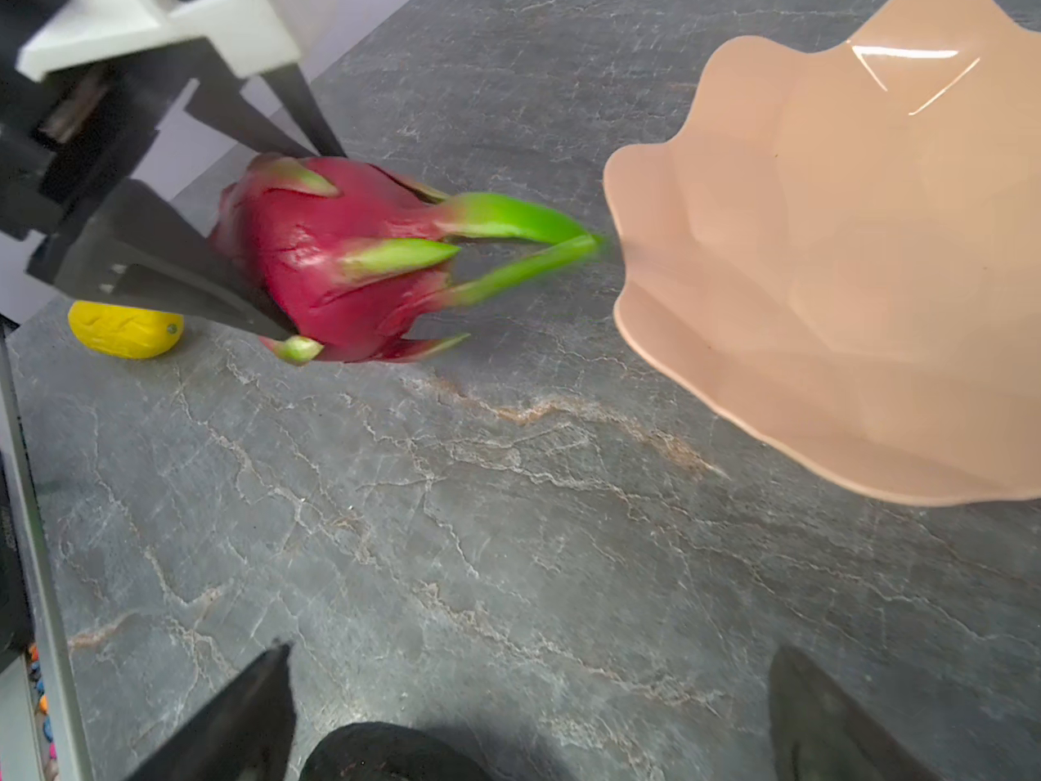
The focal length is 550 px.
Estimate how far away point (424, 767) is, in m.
0.18
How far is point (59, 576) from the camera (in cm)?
34.4
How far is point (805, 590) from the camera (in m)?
0.21
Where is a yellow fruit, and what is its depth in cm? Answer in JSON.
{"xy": [124, 332], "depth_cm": 40.2}
